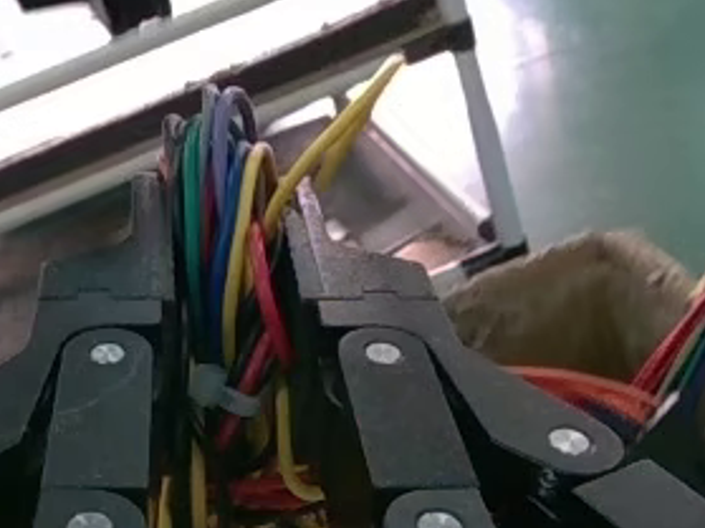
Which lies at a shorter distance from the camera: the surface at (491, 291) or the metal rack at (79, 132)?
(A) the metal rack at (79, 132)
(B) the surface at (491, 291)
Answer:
(B) the surface at (491, 291)
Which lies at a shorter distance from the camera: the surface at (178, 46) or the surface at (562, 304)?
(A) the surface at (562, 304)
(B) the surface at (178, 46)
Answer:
(A) the surface at (562, 304)
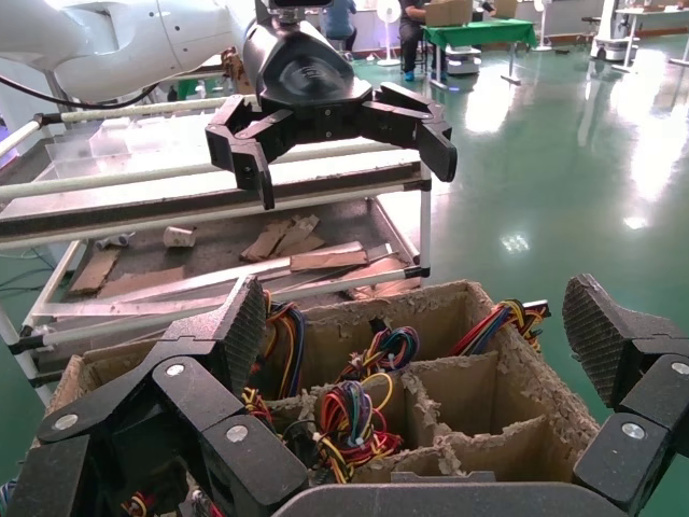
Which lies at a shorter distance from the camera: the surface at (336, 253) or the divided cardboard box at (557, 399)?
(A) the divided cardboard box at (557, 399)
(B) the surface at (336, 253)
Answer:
(A) the divided cardboard box at (557, 399)
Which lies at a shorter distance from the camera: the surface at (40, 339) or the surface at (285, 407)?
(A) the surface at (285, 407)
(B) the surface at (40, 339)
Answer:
(A) the surface at (285, 407)
